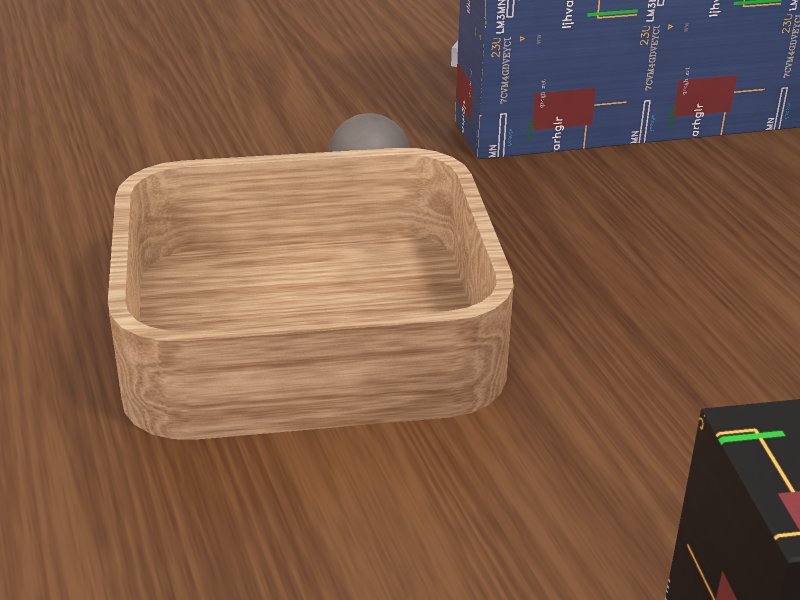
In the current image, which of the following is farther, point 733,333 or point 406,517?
point 733,333

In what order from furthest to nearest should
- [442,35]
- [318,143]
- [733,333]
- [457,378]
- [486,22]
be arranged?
[442,35] > [318,143] > [486,22] > [733,333] > [457,378]

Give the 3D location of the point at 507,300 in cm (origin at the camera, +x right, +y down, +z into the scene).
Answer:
(5.0, 0.0, 59.1)

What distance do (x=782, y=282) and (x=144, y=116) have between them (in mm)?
440

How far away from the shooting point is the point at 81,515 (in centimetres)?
54.9

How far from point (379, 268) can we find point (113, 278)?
167mm

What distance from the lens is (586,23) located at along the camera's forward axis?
0.788m

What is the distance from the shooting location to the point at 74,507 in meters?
0.553

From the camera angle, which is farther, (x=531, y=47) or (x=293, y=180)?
(x=531, y=47)

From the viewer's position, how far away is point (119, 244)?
24.62 inches

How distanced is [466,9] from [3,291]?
0.339m

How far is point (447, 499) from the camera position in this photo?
0.560 m

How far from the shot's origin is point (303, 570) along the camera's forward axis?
0.524 meters

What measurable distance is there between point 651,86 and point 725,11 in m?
0.065

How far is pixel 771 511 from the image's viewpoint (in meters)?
0.317

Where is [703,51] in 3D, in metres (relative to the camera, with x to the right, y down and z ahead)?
(0.197, -0.161, 0.819)

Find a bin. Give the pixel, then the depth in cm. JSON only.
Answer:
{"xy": [306, 270], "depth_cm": 70.7}

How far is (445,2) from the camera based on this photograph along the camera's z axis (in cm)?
105.7
